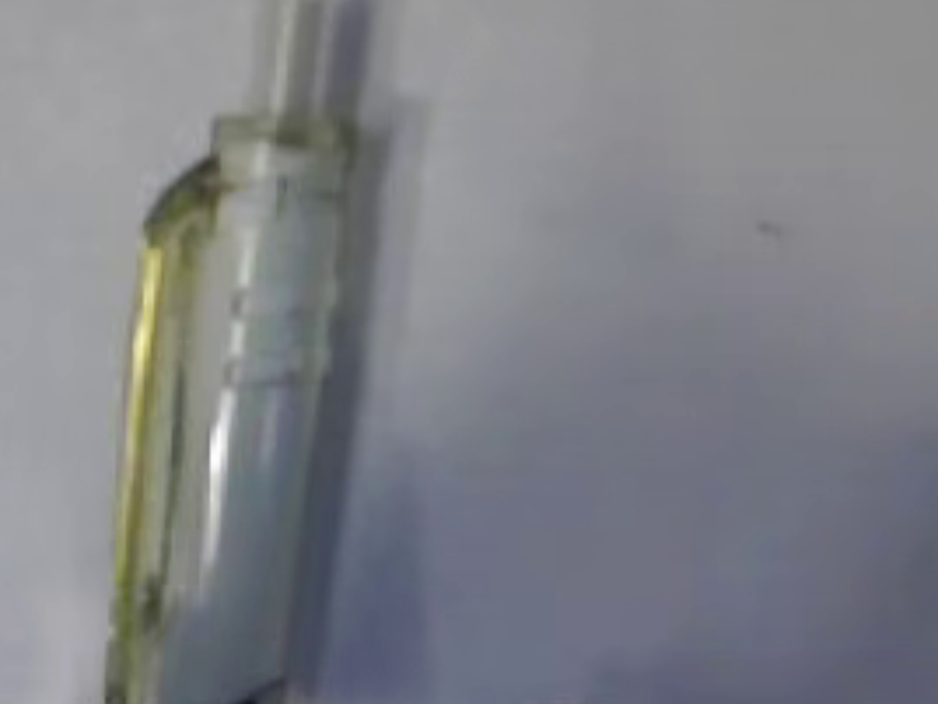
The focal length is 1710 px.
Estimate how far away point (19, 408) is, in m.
0.14
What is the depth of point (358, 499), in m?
0.14
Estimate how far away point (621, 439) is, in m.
0.13
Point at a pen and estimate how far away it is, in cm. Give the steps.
Pixel: (246, 236)
Endpoints: (113, 628), (290, 649)
Span in the image = √((290 - 113)² + (649 - 628)²) = 178 px
Real span ≈ 1.4 cm
Depth = focal length · real span / span in the image = 1710 · 1.4 / 178 = 13.4 cm
